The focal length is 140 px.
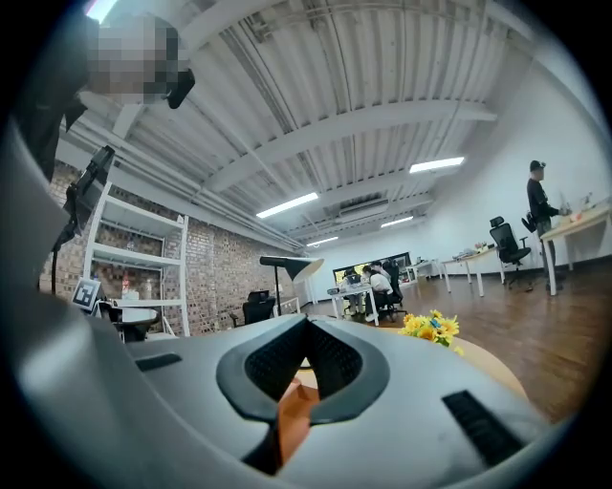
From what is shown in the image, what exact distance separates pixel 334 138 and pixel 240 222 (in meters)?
2.397

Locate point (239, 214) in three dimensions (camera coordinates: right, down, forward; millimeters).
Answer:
(-1365, -525, 2688)

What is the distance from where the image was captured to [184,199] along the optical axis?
6.150 feet

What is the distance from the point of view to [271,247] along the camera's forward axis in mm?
4058

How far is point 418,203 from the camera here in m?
3.503

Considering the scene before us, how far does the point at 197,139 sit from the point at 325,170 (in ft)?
6.808

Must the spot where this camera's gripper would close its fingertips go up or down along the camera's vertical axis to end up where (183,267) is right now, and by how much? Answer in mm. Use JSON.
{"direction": "down", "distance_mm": 241}

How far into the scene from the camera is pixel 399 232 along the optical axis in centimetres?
457.3

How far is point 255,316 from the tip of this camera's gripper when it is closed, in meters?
2.059

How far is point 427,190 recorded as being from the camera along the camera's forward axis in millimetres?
3340

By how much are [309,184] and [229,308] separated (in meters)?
2.775

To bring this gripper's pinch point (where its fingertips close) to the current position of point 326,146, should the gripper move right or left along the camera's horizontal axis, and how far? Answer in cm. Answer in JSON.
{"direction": "right", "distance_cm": 29.1}

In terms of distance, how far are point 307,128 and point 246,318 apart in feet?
8.490

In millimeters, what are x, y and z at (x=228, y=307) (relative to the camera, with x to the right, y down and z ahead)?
(-1403, 1171, 2206)

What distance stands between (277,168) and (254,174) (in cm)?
40.5

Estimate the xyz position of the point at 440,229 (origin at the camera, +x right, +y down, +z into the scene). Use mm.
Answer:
(3868, -320, 3317)

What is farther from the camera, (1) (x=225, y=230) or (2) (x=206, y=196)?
(1) (x=225, y=230)

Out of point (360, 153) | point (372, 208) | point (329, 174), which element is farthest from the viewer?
point (372, 208)

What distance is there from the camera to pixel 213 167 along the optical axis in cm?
188.7

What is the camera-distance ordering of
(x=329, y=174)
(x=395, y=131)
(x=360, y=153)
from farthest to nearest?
(x=329, y=174), (x=360, y=153), (x=395, y=131)

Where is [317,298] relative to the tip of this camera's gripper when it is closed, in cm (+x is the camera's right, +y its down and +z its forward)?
(37.4, 206.2, 491.3)

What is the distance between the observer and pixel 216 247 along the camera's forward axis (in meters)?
2.357

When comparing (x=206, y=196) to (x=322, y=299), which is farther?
(x=322, y=299)

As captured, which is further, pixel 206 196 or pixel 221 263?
pixel 221 263

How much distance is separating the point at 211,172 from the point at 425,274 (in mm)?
6312

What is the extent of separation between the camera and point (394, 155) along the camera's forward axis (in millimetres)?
2168

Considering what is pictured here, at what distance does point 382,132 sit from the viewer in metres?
1.722
